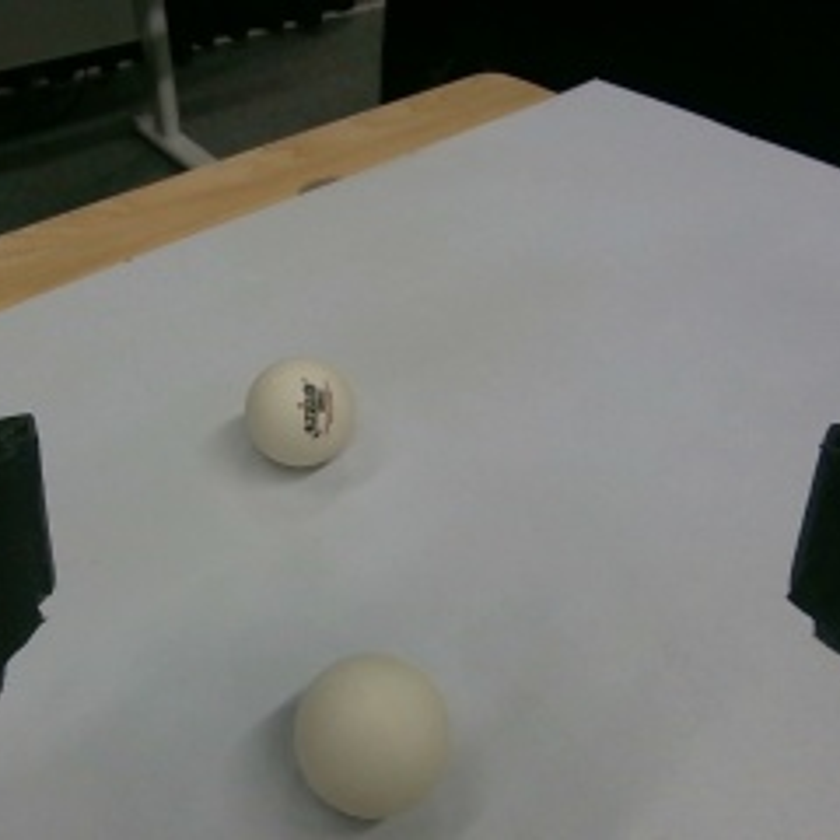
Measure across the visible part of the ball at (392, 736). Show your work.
Real size ≈ 3.9 cm
Edges: (295, 736), (449, 736)
Size in the image = 449 - 295 = 154 px
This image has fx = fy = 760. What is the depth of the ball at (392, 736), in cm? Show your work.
Distance from the camera = focal length · real size / size in the image = 760 · 3.9 / 154 = 19.2 cm
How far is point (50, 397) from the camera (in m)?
0.312
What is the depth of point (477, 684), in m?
0.231
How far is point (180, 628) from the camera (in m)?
0.240
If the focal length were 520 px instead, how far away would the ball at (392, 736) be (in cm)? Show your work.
Distance from the camera = focal length · real size / size in the image = 520 · 3.9 / 154 = 13.2 cm
